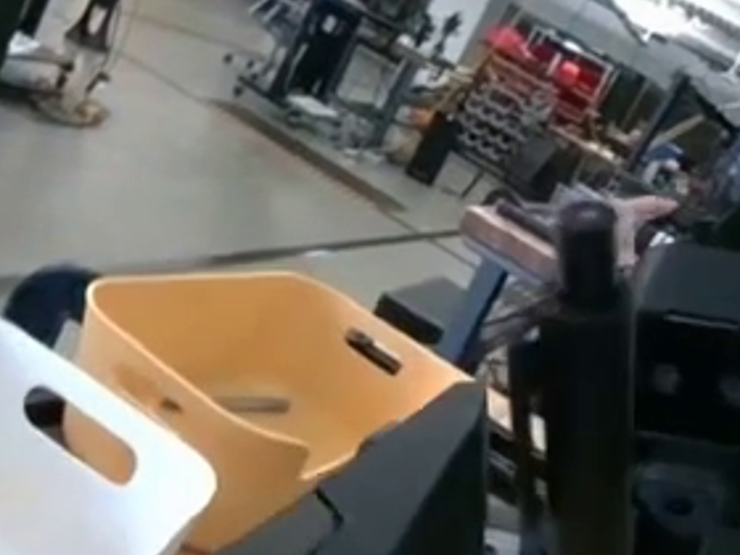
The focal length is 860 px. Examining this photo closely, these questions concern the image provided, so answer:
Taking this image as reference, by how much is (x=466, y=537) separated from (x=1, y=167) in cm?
336.7

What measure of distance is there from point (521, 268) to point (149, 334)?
3.931 feet

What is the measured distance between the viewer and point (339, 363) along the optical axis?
593 mm

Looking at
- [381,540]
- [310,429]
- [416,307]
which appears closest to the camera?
[381,540]

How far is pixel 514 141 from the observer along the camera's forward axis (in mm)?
5071

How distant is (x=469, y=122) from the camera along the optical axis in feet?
16.952

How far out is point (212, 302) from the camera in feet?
1.773

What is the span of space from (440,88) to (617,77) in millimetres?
1076

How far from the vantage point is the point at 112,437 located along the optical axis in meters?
0.373

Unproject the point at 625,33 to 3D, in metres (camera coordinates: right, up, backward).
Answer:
(1.453, 1.405, -4.720)

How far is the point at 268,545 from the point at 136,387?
1.185 feet

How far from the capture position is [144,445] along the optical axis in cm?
36.1

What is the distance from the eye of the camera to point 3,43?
10.931 feet

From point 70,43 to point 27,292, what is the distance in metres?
4.016

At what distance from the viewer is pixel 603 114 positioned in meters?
4.853

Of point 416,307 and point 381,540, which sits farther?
point 416,307

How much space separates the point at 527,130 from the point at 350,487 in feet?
16.808

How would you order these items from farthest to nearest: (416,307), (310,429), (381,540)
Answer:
1. (416,307)
2. (310,429)
3. (381,540)

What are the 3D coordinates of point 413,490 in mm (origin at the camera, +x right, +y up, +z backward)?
(4, -19, -76)

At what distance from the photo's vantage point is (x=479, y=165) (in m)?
5.176

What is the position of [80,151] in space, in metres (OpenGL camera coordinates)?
(-1.096, 0.491, -3.657)

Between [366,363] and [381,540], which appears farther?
[366,363]

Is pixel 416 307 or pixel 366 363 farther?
pixel 416 307
